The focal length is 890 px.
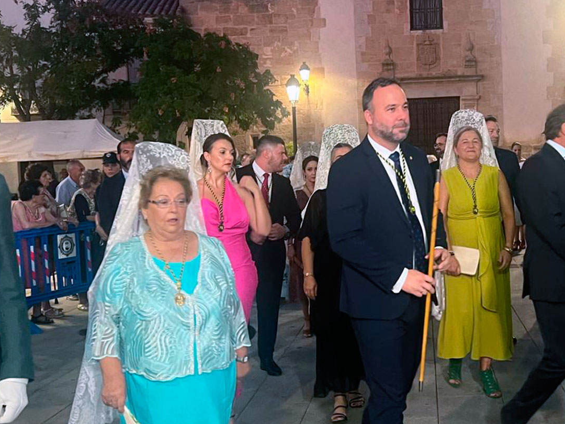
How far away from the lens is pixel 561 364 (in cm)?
478

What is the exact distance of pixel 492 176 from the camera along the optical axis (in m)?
6.80

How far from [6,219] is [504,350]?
444 centimetres

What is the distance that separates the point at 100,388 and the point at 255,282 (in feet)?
7.65

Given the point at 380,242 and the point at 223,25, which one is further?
the point at 223,25

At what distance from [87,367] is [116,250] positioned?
568mm

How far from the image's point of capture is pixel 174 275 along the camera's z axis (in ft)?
12.5

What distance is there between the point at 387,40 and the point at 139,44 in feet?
25.2

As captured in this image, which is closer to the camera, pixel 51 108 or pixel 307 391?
pixel 307 391

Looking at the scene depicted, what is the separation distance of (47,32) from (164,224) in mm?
23708

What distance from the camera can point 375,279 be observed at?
13.6ft

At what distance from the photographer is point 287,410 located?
6422 mm

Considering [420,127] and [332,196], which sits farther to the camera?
[420,127]

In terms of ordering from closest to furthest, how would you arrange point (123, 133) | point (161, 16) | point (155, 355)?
point (155, 355) → point (161, 16) → point (123, 133)

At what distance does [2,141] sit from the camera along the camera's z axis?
21.3 m

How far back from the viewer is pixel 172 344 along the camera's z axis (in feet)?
12.3

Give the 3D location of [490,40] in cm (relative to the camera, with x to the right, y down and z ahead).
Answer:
(622, -511, 2670)

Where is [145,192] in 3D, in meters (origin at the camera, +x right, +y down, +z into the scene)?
(-0.60, -0.08, 3.90)

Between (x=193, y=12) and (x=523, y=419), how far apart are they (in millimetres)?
24082

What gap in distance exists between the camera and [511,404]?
5.09 m

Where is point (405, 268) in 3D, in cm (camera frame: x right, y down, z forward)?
(57, 26, 410)

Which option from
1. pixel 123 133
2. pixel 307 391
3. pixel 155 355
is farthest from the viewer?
pixel 123 133

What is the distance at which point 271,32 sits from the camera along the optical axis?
27343mm
